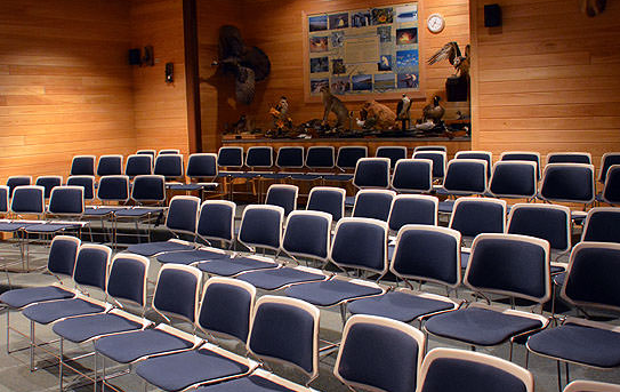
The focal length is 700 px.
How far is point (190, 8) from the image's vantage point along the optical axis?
35.8 ft

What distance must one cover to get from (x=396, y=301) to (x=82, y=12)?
28.3ft

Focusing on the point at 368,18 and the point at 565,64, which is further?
the point at 368,18

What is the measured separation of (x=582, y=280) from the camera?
12.9 ft

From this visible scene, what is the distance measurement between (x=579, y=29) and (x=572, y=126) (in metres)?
1.06

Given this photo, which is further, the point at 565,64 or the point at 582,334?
the point at 565,64

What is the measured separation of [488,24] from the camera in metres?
8.15

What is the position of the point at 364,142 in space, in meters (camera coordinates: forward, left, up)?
(9.48, -0.74, 0.73)

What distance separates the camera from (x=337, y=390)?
4.18 metres

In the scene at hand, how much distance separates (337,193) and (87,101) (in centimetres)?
631

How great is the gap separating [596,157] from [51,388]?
20.1 feet

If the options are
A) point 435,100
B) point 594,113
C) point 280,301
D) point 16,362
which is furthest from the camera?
point 435,100

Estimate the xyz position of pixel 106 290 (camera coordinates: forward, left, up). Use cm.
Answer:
(479, 141, -66)

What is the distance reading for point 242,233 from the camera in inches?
230

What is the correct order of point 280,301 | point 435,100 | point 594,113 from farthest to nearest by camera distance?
point 435,100
point 594,113
point 280,301

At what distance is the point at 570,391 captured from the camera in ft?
7.85

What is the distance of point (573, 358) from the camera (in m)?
3.32

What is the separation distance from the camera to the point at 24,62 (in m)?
10.1

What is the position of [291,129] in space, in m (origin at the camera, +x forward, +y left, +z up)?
(11.01, 0.29, 1.05)

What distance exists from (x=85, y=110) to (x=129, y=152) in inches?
43.8

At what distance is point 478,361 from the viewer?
104 inches

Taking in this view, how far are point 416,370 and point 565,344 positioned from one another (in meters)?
1.01

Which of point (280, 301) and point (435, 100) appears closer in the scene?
point (280, 301)
